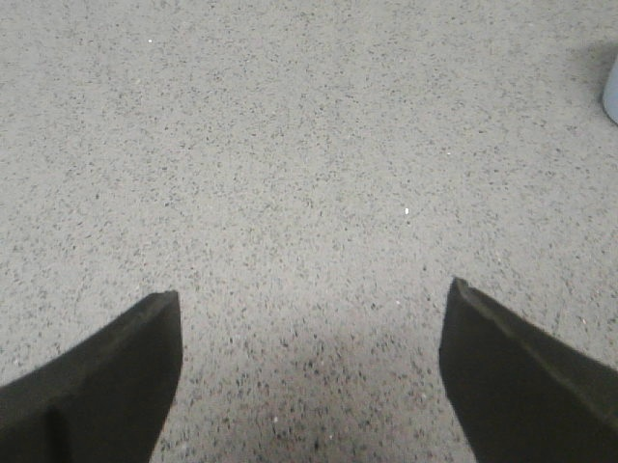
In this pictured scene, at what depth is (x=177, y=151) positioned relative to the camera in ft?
1.117

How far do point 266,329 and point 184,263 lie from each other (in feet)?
0.223

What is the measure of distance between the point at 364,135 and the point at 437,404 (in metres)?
0.184

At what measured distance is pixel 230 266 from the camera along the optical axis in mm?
298

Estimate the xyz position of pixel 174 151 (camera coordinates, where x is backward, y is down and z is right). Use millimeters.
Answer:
(-341, -42, -97)

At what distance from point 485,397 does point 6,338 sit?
285mm

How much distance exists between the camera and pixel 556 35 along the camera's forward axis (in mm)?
387

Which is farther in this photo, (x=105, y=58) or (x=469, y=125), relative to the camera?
(x=105, y=58)

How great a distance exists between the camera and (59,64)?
1.261 ft

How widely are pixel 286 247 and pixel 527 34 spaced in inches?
10.58

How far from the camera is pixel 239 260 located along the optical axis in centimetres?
29.9

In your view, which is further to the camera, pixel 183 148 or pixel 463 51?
pixel 463 51

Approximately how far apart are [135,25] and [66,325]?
0.255m

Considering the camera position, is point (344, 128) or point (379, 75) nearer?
point (344, 128)

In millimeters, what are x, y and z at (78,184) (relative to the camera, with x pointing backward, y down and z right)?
(-329, -17, -159)

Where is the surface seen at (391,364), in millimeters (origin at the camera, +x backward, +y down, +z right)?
(-268, 87, 46)

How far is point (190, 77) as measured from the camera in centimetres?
37.4

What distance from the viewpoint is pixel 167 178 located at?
0.330 m

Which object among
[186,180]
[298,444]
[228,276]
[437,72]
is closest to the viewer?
[298,444]

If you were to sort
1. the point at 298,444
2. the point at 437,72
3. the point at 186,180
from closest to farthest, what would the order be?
the point at 298,444
the point at 186,180
the point at 437,72

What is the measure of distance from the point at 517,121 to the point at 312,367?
22.9 cm

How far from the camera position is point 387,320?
28.0cm

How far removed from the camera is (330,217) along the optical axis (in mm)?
313
